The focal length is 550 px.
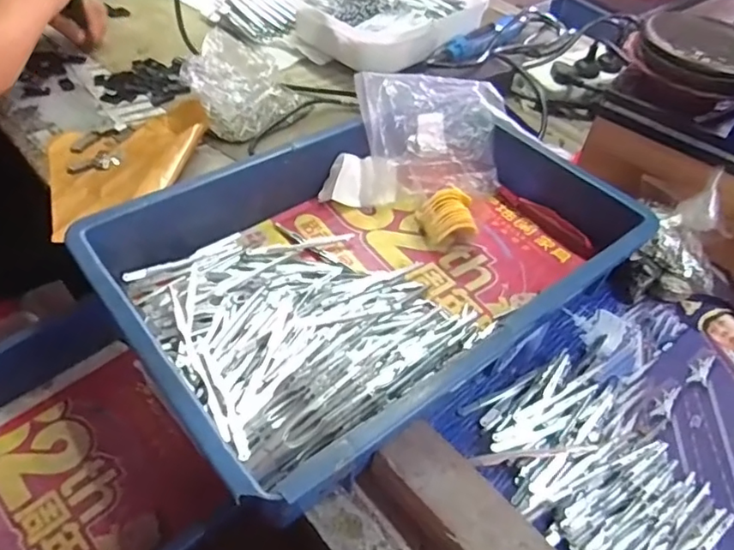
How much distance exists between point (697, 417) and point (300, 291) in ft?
1.143

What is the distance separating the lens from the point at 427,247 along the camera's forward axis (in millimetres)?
561

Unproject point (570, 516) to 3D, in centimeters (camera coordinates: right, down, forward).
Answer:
(13.9, 16.5, 37.9)

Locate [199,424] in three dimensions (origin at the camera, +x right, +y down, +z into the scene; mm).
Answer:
(-102, 91, 338)

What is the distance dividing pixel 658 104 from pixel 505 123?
5.88 inches

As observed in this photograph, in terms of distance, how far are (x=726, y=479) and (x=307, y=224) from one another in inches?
16.54

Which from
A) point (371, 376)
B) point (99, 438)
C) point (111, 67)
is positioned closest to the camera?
point (371, 376)

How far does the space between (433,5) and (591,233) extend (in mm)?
536

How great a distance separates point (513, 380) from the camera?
1.524 ft

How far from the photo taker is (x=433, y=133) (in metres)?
0.596

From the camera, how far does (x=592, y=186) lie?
56.5cm

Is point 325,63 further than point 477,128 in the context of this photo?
Yes

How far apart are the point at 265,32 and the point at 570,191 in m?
0.534

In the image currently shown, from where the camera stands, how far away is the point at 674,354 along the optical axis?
504 millimetres

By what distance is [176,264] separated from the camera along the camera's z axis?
1.661ft

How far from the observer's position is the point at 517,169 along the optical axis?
623mm

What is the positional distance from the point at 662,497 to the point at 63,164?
0.644m

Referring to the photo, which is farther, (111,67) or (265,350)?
(111,67)

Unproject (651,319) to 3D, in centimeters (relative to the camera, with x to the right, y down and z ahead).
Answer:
(27.1, 4.2, 52.9)

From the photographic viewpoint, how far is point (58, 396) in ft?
1.990

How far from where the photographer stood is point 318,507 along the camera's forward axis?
382 millimetres

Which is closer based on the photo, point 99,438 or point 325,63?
point 99,438

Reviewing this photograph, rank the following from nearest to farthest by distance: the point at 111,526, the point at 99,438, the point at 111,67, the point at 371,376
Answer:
the point at 371,376, the point at 111,526, the point at 99,438, the point at 111,67
